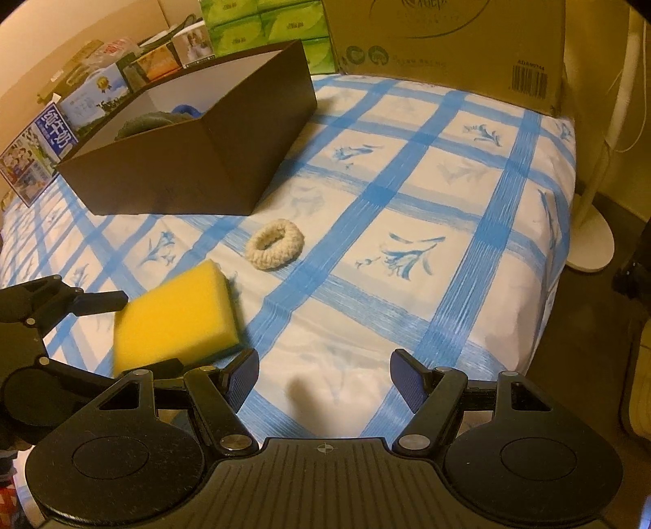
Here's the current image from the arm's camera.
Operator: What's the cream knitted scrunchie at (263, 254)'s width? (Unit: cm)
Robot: Around 4.9 cm, I'd say.
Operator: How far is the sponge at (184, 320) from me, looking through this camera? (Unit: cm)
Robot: Estimated at 20.3 cm.
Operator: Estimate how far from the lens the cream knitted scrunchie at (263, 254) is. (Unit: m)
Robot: It's roughly 0.245 m from the lens.
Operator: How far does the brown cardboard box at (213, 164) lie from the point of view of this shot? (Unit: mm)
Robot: The brown cardboard box at (213, 164) sits about 245 mm away.
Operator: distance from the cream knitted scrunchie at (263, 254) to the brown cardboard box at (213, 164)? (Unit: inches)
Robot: Around 3.8 in.
